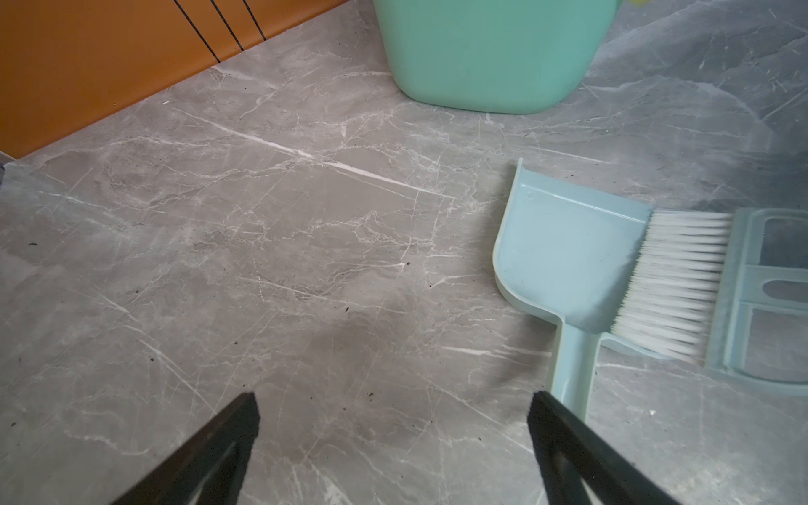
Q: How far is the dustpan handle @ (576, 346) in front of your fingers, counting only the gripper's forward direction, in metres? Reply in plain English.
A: Counting only the direction the gripper points, the dustpan handle @ (576, 346) is ahead of the jaw tips by 0.071 m.
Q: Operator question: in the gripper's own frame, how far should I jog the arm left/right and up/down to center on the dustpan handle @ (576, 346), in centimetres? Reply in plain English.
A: To center the dustpan handle @ (576, 346) on the tool axis, the gripper moves 11.7 cm right and 4.4 cm down.
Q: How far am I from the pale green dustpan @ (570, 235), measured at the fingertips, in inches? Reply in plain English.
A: Measured from the fingertips, the pale green dustpan @ (570, 235) is 7.4 in away.
